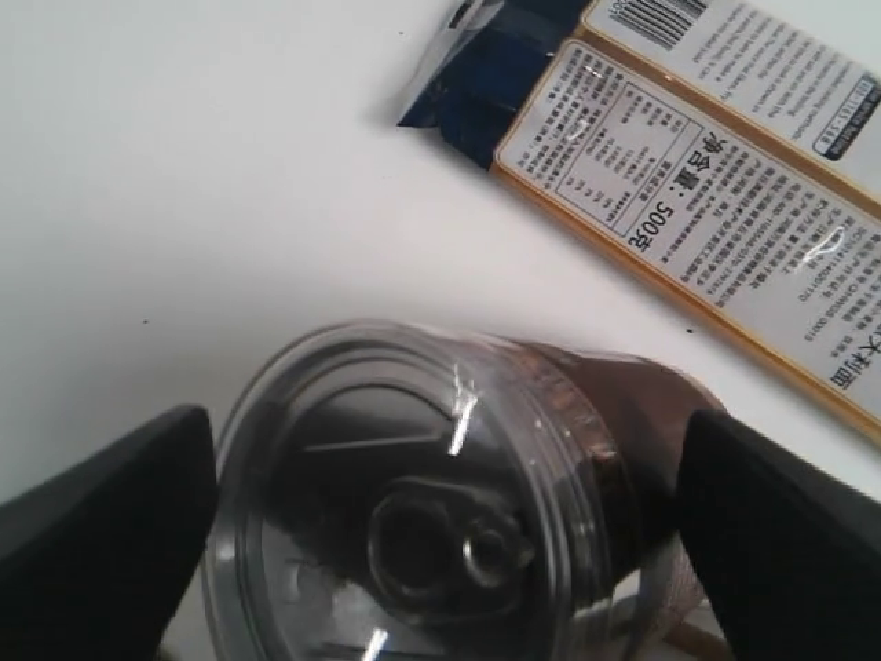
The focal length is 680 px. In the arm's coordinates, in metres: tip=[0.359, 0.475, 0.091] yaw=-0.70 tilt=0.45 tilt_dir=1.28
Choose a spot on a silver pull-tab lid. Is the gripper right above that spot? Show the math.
Silver pull-tab lid: pixel (415, 539)
Where the gripper would land: (448, 493)
Gap right in the image ≈ -0.003 m
Gap up in the image ≈ -0.004 m
Image right, in the arm's axes = (cos(yaw), sin(yaw)) = (cos(-0.70), sin(-0.70)) = (0.765, -0.644)
Image up, in the arm's axes = (-sin(yaw), cos(yaw)) = (0.644, 0.765)
Move = gap right × image right + gap up × image up = -0.003 × (0.765, -0.644) + (-0.004) × (0.644, 0.765) = (-0.005, -0.001) m
Target = tip + move = (0.359, 0.475) + (-0.005, -0.001) = (0.354, 0.474) m
Distance to move = √((-0.005)² + (-0.001)²) = 0.005 m
Lined up (within 0.02 m)? 0.005 < 0.02, so yes
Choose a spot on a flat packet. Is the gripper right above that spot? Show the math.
Flat packet: pixel (688, 181)
Where the gripper would land: (448, 493)
Gap right in the image ≈ 0.056 m
Gap up in the image ≈ 0.076 m
Image right, in the arm's axes = (cos(yaw), sin(yaw)) = (cos(-0.70), sin(-0.70)) = (0.765, -0.644)
Image up, in the arm's axes = (-sin(yaw), cos(yaw)) = (0.644, 0.765)
Move = gap right × image right + gap up × image up = 0.056 × (0.765, -0.644) + 0.076 × (0.644, 0.765) = (0.092, 0.022) m
Target = tip + move = (0.359, 0.475) + (0.092, 0.022) = (0.451, 0.497) m
Distance to move = √(0.092² + 0.022²) = 0.095 m
Lined up (within 0.02 m)? 0.095 ≥ 0.02, so no
